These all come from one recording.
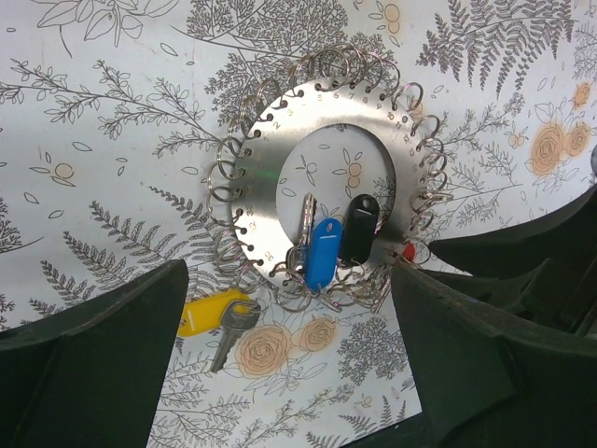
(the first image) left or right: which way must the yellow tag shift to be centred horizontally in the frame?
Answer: right
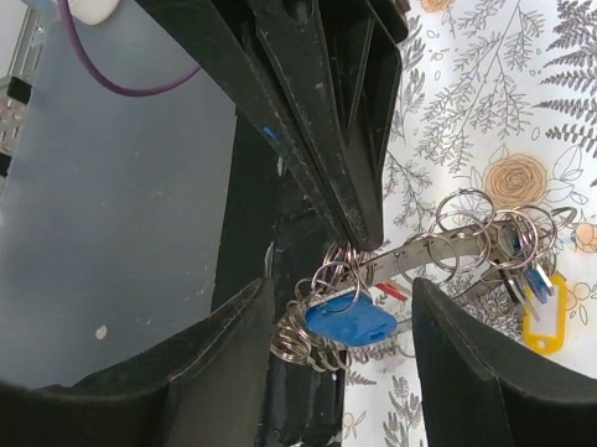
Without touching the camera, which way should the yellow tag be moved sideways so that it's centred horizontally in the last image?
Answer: left
